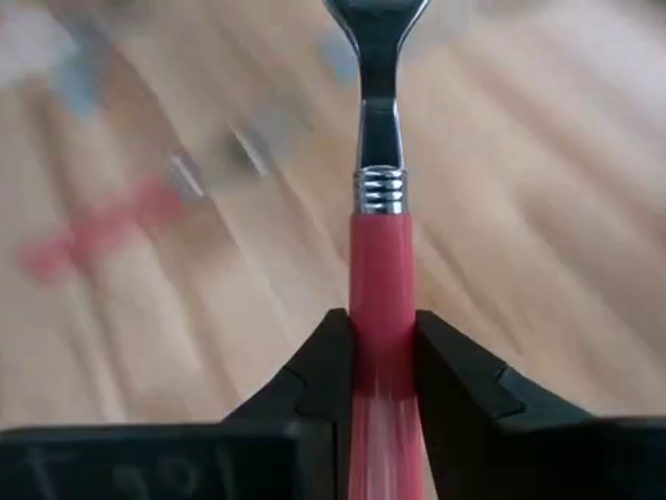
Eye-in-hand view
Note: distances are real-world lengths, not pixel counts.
### Determine the distance from pixel <611, 182> to pixel <52, 390>.
It's about 31.9 cm.

### Of pixel <58, 128> and the table seen at <558, 278>, which sits deeper in the scene?
Pixel <58, 128> is further.

### Say the depth of the red-handled fork seen at <380, 278>.
Looks like 9.3 cm.

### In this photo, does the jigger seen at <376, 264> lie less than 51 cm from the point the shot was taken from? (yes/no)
This photo doesn't show any jigger.

